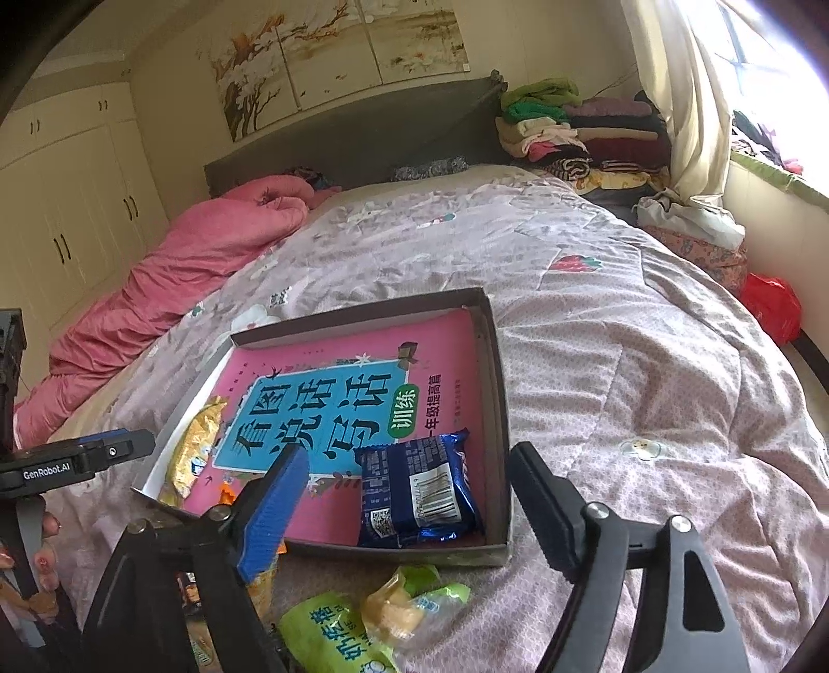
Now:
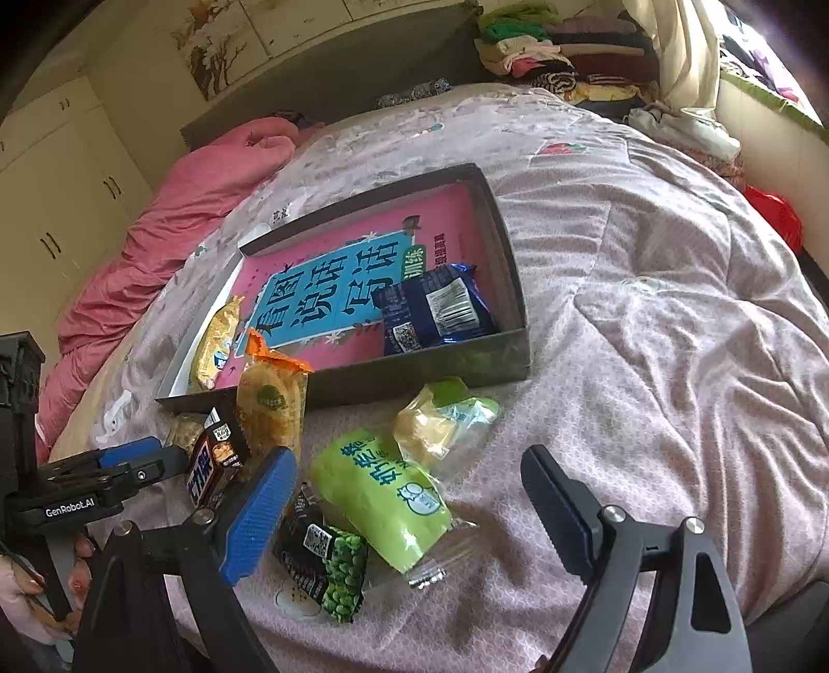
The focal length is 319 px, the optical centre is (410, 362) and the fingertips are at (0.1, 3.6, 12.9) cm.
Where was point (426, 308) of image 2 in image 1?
[407, 495]
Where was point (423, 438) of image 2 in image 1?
[389, 626]
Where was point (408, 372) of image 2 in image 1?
[381, 557]
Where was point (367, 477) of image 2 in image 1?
[333, 650]
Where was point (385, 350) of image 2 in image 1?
[360, 534]
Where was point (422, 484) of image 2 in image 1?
[385, 663]
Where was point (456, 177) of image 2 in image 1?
[461, 303]
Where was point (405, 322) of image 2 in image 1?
[384, 507]
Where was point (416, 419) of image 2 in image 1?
[384, 610]
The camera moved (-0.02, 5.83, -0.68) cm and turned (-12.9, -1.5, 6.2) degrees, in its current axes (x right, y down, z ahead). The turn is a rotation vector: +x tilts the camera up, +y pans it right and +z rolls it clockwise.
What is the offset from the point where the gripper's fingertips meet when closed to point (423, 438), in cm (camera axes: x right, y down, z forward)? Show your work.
Match in image 1: (389, 626)
Lens distortion: too large to triangulate
Depth: about 13.7 cm
Right of the camera = (x - centre x) * depth / focal length = (423 - 410) * 13.7 / 319 = 0.6 cm
Down from the camera = (y - centre y) * depth / focal length = (438 - 362) * 13.7 / 319 = 3.3 cm
Offset = (right, down, depth) - fingertips = (0.6, 3.3, 13.7) - (0.1, 3.6, 12.9) = (0.5, -0.3, 0.8) cm
Would closing now pinch that exact spot? maybe
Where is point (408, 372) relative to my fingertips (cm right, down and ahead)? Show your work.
Match in image 1: (381, 557)
Lens distortion: too large to triangulate
Depth: about 15.6 cm
Right of the camera = (x - centre x) * depth / focal length = (408 - 410) * 15.6 / 319 = -0.1 cm
Down from the camera = (y - centre y) * depth / focal length = (372 - 362) * 15.6 / 319 = 0.5 cm
Offset = (right, down, depth) - fingertips = (-0.1, 0.5, 15.6) - (0.1, 3.6, 12.9) = (-0.2, -3.1, 2.7) cm
Would closing now pinch that exact spot? no
